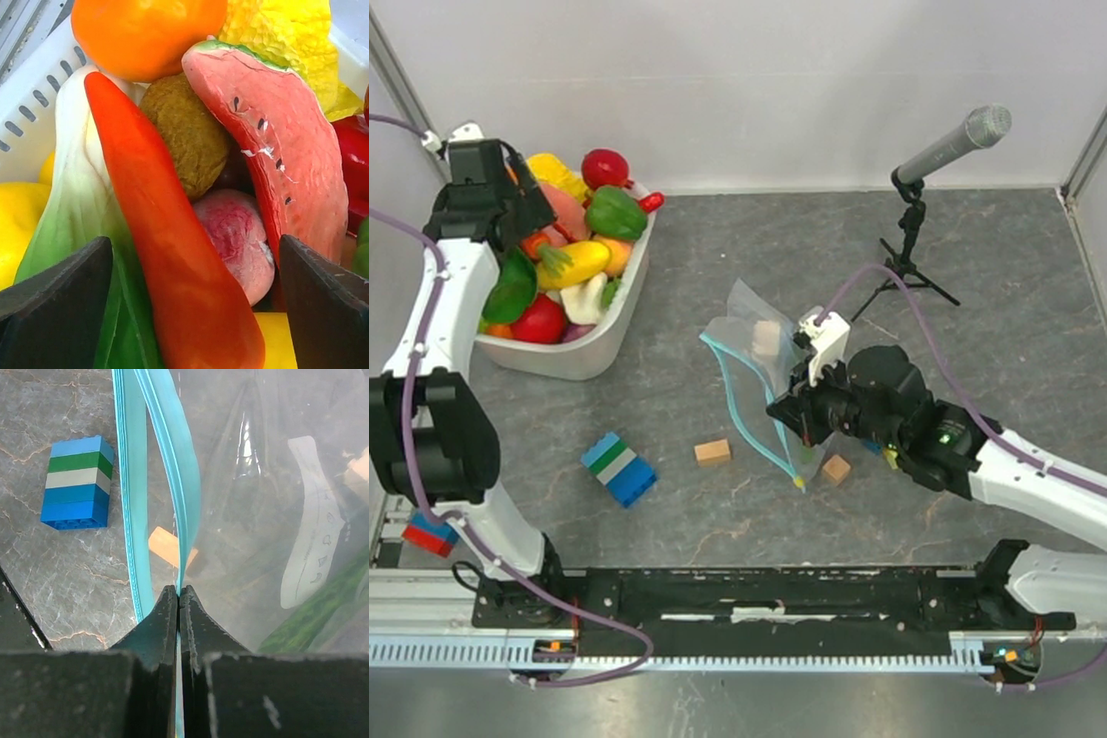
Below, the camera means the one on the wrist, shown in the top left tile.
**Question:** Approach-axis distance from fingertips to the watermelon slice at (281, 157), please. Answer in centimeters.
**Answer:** ~4.4 cm

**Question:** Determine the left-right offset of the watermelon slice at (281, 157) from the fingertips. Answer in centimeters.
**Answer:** 4.2 cm right

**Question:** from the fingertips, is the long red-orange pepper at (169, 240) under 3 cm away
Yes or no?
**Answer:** Yes

